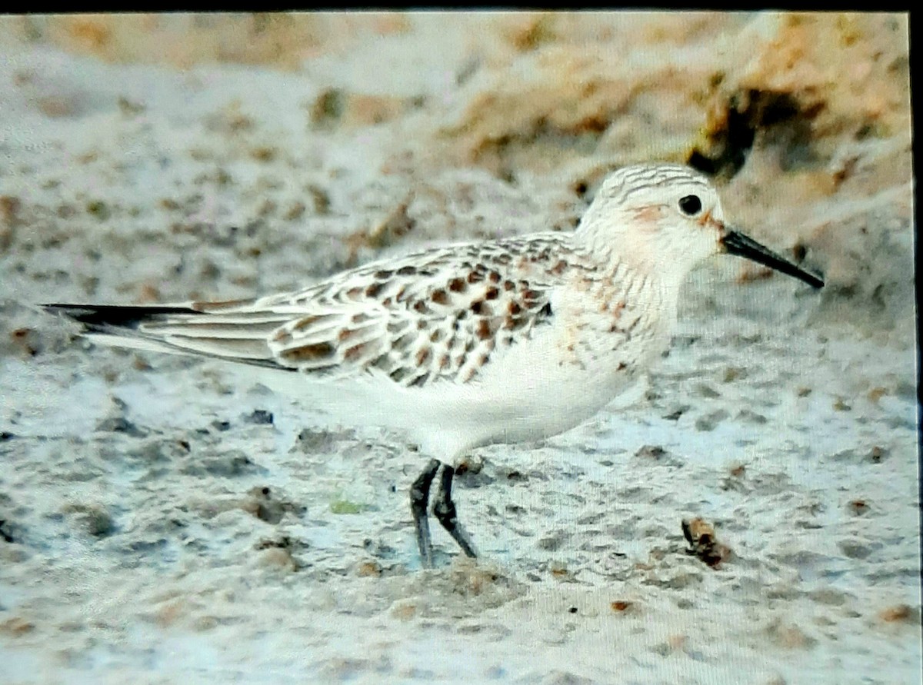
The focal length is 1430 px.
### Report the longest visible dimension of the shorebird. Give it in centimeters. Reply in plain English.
I'd say 18.5 cm.

